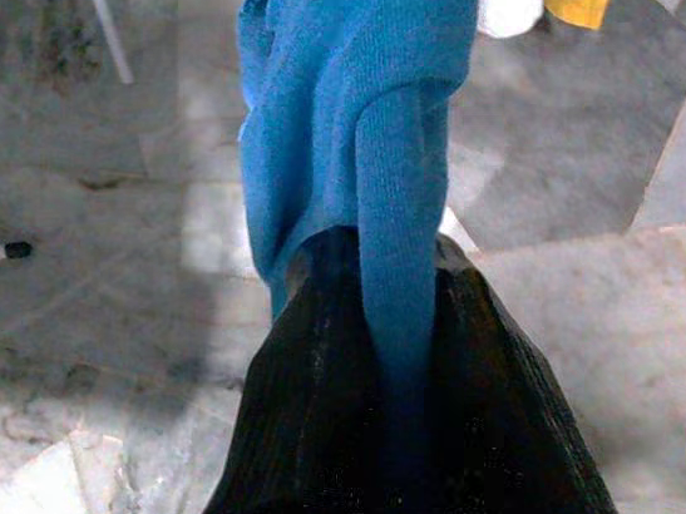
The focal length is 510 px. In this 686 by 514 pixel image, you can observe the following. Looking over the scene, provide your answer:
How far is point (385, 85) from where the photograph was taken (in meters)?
0.067

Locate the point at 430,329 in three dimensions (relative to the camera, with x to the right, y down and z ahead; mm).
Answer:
(11, 9, 64)

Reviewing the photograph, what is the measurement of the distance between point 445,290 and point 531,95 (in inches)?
31.27

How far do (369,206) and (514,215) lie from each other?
2.303ft

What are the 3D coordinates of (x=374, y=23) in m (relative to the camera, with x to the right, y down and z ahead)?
(0.004, -0.033, 0.070)

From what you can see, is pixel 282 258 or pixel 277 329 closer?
pixel 277 329

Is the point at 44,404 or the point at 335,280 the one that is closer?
the point at 335,280

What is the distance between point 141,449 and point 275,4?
711 mm

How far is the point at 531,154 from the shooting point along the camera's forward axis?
74.1cm

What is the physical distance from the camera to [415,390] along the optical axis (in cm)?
6.3

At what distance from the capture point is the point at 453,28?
6.8 centimetres

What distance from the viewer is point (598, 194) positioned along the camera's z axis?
0.713 metres

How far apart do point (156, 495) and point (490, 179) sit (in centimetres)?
63.4

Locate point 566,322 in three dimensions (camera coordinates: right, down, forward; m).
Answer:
(0.298, 0.088, 0.676)

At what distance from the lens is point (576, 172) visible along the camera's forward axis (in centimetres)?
72.5

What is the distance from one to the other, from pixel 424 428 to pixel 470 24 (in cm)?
5.5

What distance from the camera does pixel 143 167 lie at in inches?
33.77

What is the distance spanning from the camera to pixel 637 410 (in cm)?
63.9

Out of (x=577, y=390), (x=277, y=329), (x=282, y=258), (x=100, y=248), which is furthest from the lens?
(x=100, y=248)

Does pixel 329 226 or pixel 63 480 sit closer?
pixel 329 226

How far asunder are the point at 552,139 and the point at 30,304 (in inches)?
33.67

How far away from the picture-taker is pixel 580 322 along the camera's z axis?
674 mm

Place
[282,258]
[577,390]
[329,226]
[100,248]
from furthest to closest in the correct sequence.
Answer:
[100,248]
[577,390]
[282,258]
[329,226]
